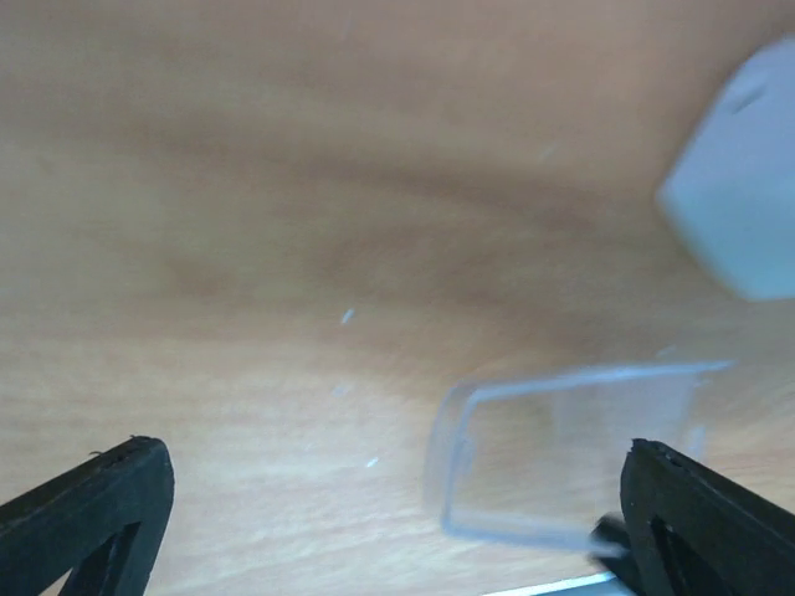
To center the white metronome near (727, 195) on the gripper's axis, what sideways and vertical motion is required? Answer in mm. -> Right 140 mm, up 20 mm.
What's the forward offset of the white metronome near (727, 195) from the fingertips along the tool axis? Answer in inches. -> Roughly 5.3 in.
